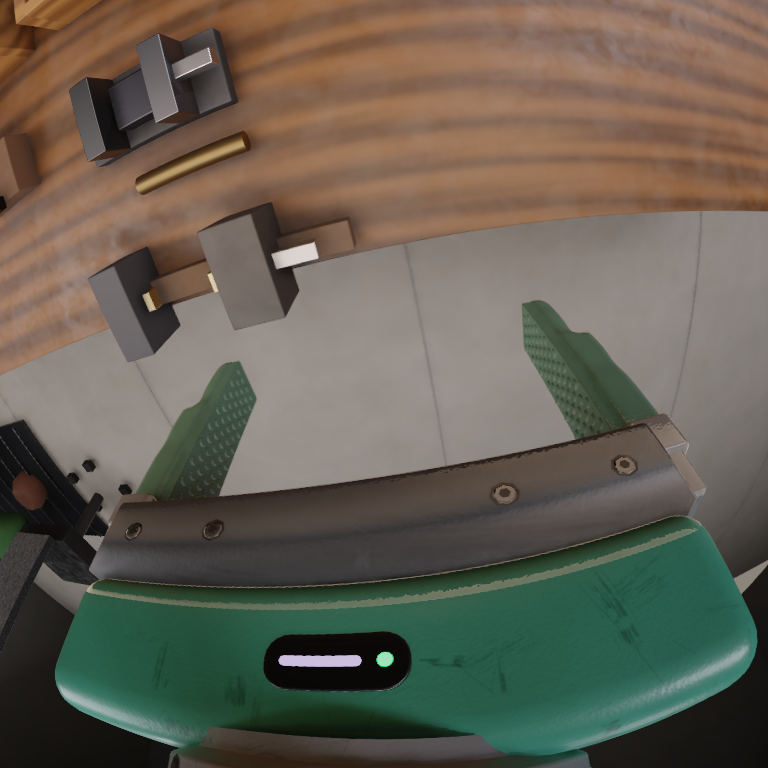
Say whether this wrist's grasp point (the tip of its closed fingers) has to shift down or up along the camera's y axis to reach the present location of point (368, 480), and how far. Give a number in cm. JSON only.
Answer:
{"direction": "down", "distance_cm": 2.8}

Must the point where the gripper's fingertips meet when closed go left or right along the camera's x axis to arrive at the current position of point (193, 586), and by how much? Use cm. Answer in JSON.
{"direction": "left", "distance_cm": 3.0}

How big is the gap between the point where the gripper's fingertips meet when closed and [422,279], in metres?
1.22

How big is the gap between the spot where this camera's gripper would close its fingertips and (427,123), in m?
0.36

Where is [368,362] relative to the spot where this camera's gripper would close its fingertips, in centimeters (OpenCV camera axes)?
(-5.7, -6.9, 134.9)

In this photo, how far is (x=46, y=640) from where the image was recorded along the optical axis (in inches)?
116.93

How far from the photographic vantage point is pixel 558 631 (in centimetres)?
3.8

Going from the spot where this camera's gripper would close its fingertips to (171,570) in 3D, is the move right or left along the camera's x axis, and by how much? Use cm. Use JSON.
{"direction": "left", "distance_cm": 3.5}

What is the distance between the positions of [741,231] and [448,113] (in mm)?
1678

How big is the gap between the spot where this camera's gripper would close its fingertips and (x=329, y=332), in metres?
1.30

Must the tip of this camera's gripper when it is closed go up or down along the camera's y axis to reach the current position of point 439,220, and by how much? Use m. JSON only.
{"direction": "up", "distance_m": 0.181}

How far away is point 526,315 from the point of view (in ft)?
0.44

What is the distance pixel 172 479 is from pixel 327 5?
482 mm

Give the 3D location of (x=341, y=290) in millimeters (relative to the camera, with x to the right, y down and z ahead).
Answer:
(-146, -321, 1341)

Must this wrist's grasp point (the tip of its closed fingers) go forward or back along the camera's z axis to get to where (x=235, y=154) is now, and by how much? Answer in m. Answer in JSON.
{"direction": "forward", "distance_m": 0.225}

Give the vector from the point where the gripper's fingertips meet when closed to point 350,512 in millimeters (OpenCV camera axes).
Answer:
(-4, 33, -90)

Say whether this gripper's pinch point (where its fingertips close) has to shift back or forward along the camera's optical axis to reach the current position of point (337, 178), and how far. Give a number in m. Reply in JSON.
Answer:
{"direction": "forward", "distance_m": 0.262}

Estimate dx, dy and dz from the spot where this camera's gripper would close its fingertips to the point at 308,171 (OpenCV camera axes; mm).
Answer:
(-85, -231, 256)

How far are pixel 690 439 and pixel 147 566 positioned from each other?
2.48 meters

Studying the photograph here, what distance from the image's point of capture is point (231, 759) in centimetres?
2.7
